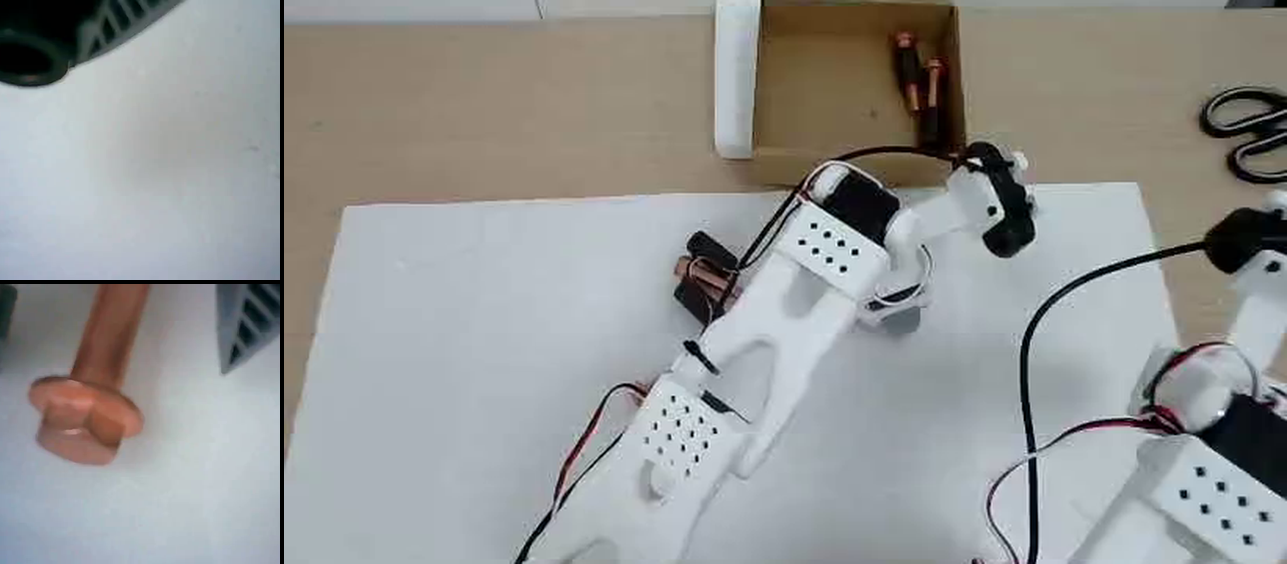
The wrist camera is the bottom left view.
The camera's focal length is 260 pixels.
Looking at this photo, what's the depth of point <186, 331>?
[A] 1.8 inches
[B] 3.7 inches
[B] 3.7 inches

Compute the depth of point <202, 299> in camera coordinates.
[A] 3.5 inches
[B] 1.8 inches
[A] 3.5 inches

please estimate depth for point <269, 392>
[A] 2.4 inches
[B] 1.5 inches
[C] 4.0 inches
[C] 4.0 inches

Please determine how far apart point <197, 375> and point <269, 392> are.
[A] 0.6 inches
[B] 1.1 inches
[B] 1.1 inches

